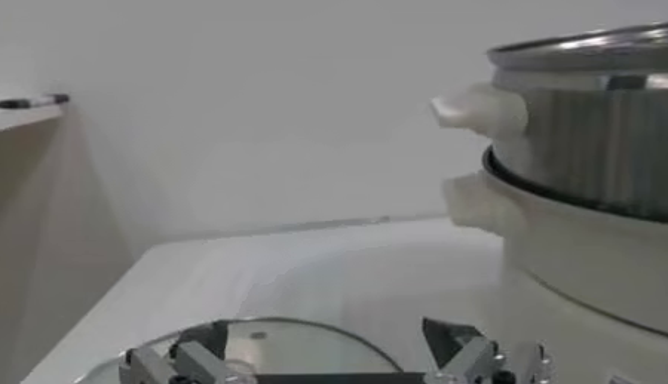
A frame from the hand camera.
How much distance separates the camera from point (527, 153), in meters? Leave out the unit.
0.271
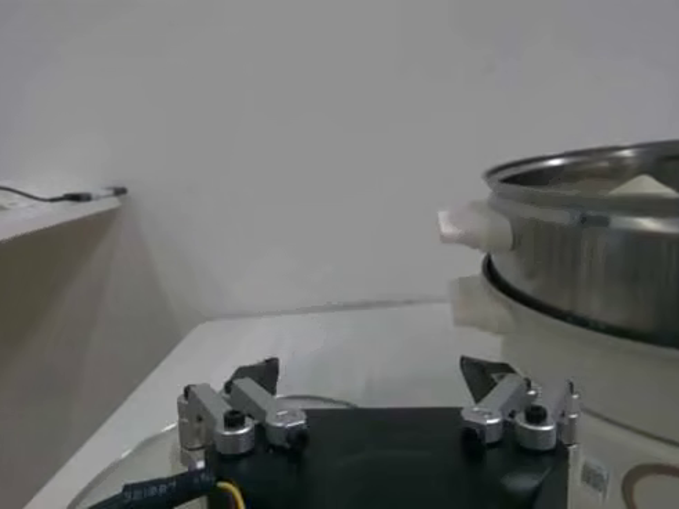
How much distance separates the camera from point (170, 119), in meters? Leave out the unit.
0.660
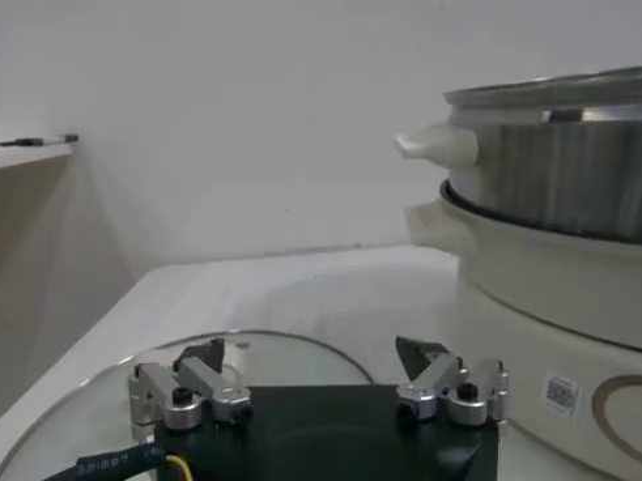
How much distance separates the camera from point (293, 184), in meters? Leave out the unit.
0.648
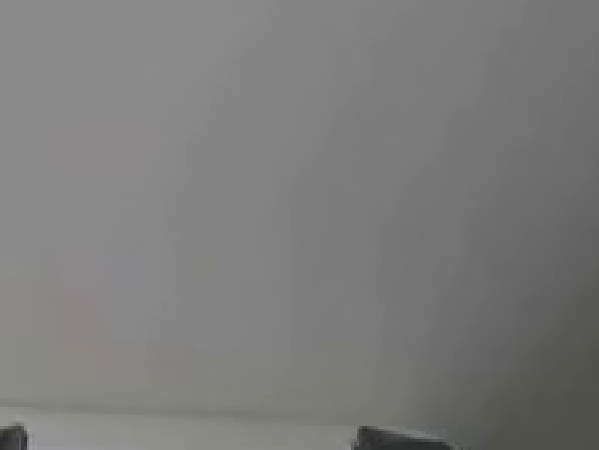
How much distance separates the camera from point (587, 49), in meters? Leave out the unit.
0.694
